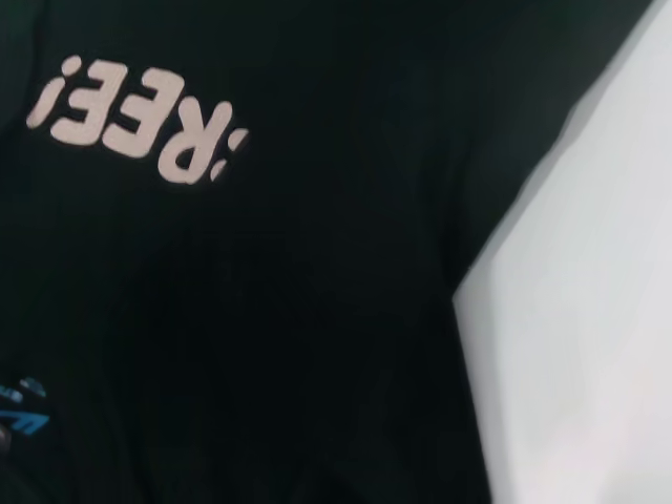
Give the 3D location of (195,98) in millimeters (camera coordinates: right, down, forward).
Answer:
(-83, -87, 360)

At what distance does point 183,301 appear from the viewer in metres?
0.309

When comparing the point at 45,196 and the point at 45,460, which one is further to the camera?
the point at 45,196

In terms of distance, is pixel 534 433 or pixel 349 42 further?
pixel 349 42

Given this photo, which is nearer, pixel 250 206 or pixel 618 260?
pixel 618 260

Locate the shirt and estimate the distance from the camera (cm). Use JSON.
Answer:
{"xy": [264, 316], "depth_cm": 29.2}

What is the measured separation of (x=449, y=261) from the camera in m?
0.278

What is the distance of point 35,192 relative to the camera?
0.370 m

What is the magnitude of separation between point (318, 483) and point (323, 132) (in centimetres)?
16.5

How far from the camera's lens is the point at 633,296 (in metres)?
0.250

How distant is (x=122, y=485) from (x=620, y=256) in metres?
0.234

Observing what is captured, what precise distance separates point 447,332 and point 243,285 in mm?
100

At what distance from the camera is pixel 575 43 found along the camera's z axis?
0.295 m

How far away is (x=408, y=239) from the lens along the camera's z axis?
284 millimetres

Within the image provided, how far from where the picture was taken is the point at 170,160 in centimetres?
34.7

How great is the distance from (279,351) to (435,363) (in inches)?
2.75

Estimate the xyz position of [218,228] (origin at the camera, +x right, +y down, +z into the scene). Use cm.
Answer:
(-6.2, -1.3, 31.8)

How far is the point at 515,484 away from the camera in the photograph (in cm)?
24.1
